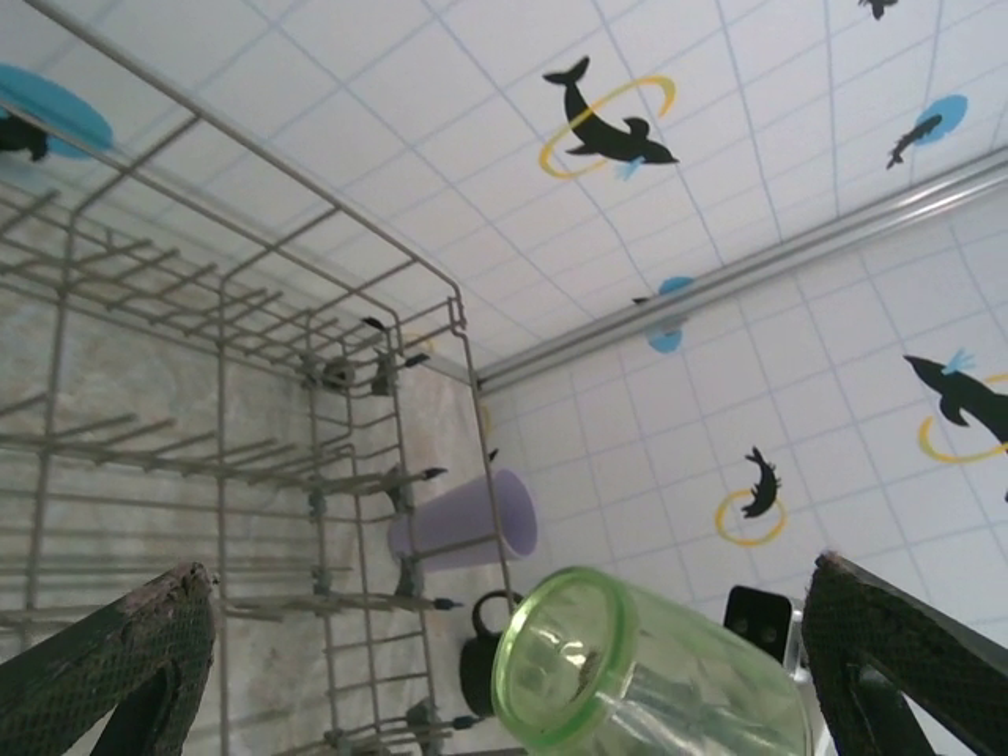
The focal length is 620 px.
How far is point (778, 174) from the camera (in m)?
0.633
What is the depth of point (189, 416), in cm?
45.6
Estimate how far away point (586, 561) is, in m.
0.820
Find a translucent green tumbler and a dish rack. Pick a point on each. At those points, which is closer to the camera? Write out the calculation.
Translucent green tumbler: pixel (610, 670), depth ≈ 18.7 cm
Dish rack: pixel (200, 397), depth ≈ 47.2 cm
Compare the depths: 18.7 < 47.2
Closer to the camera: translucent green tumbler
